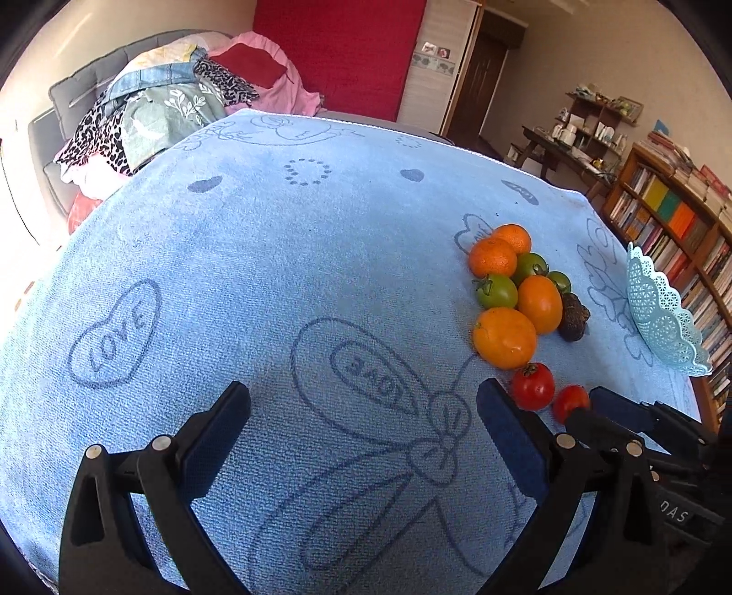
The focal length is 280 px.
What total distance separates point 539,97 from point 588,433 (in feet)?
13.625

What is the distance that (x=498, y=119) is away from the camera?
366.8 cm

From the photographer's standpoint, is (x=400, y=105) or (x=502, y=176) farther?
(x=400, y=105)

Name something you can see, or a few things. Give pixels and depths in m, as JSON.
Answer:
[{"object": "fruit", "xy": [503, 338], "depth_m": 0.147}]

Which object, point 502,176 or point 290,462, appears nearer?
point 290,462

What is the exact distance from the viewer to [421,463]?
0.118 metres

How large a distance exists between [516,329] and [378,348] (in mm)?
82

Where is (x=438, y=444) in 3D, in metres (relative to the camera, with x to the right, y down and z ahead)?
(0.038, 0.071, 0.126)

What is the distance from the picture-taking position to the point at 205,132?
1.056 feet

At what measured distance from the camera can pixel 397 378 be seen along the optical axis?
0.146m

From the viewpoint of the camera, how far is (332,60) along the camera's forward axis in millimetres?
2079

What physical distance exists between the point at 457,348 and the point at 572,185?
2.772m

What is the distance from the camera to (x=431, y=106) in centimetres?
264.0

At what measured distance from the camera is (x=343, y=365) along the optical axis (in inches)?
5.63

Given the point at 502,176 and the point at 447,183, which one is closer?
the point at 447,183

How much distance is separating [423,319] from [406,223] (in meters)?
0.104

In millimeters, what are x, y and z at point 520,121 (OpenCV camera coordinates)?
(2221, -2553, 2914)

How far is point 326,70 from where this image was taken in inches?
84.86
